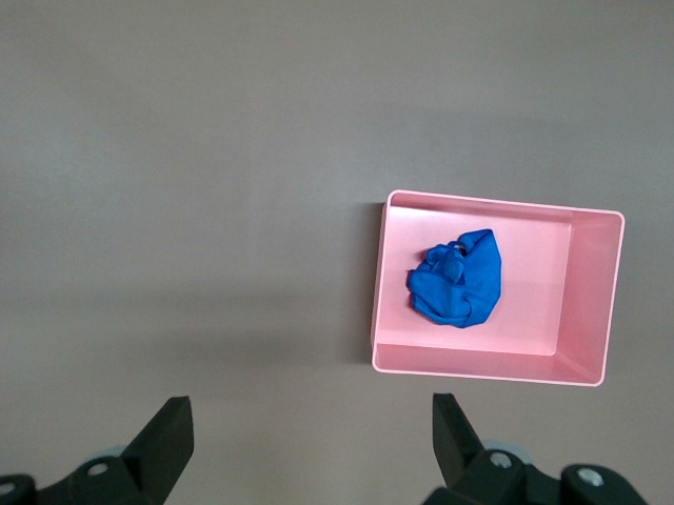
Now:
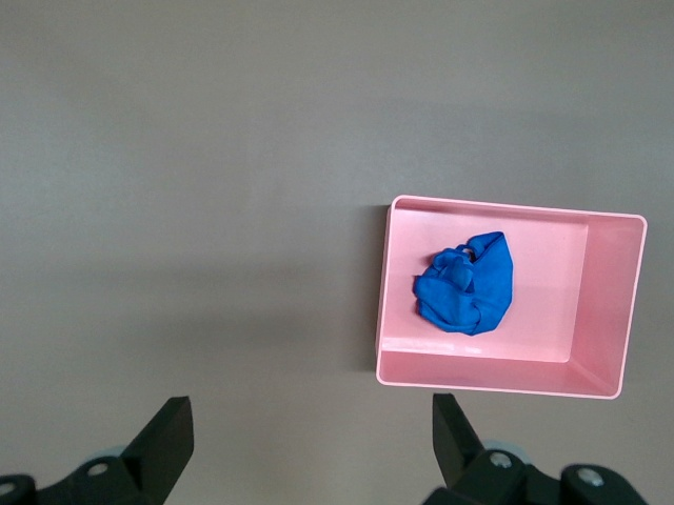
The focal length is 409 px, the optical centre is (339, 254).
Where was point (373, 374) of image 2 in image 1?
[369, 366]
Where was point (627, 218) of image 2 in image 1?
[606, 214]
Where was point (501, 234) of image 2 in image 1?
[490, 231]
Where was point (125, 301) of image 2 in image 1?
[127, 294]
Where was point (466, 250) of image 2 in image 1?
[457, 246]
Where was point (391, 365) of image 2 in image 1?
[386, 358]
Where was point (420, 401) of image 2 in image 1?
[416, 392]
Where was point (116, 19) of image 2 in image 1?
[126, 23]
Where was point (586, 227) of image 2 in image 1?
[569, 226]
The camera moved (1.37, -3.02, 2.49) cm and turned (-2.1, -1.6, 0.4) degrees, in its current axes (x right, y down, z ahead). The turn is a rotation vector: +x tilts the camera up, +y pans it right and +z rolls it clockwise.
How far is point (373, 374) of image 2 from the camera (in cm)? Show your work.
In image 1: (369, 366)
Lens distortion: small
With the camera's turn undone = (369, 366) rotated by (2.1, 1.6, -0.4) degrees = (381, 350)
Shift in y = 350 − 374 = -24 px
Pixels from centre = 350 − 254 = 96 px
Depth = (focal length × move down − pixels from centre × move ahead) ÷ shift = (409 × (-3.02) − 96 × 2.49) ÷ (-24) = (-1235.18 − 239.04) ÷ (-24) = -1474.22 ÷ (-24) = 61.4 cm
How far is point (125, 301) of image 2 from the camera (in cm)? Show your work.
In image 1: (127, 294)
Lens distortion: small
With the camera's turn undone = (127, 294) rotated by (2.1, 1.6, -0.4) degrees = (142, 280)
Shift in y = 280 − 301 = -21 px
Pixels from centre = 280 − 254 = 26 px
Depth = (focal length × move down − pixels from centre × move ahead) ÷ shift = (409 × (-3.02) − 26 × 2.49) ÷ (-21) = (-1235.18 − 64.74) ÷ (-21) = -1299.92 ÷ (-21) = 61.9 cm
